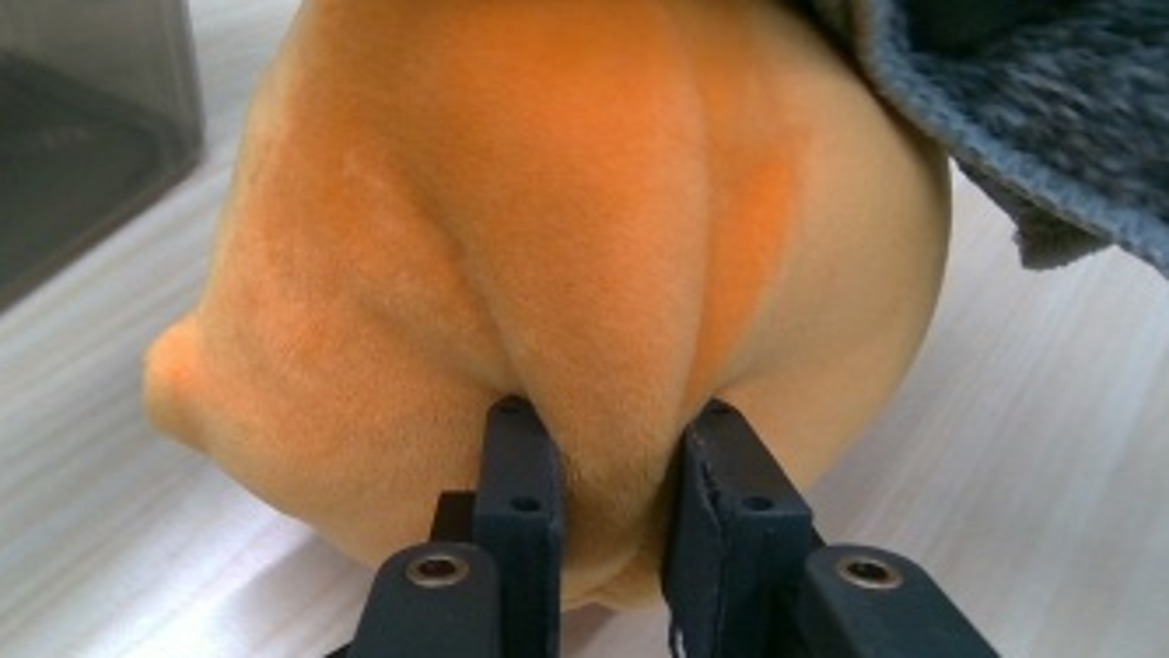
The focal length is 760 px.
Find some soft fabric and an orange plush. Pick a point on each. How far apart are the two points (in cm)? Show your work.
Soft fabric: at (1107, 110), depth ≈ 8.9 cm
Orange plush: at (589, 201), depth ≈ 7.7 cm
Gap in the image plane ≈ 6.4 cm
Depth gap = 8.9 - 7.7 = 1.2 cm
Total distance = sqrt(gap in the image plane^2 + depth gap^2) = sqrt(6.4^2 + 1.2^2) = 6.5 cm
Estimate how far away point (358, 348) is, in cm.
9.6
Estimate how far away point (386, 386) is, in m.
0.097
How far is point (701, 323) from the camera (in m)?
0.086
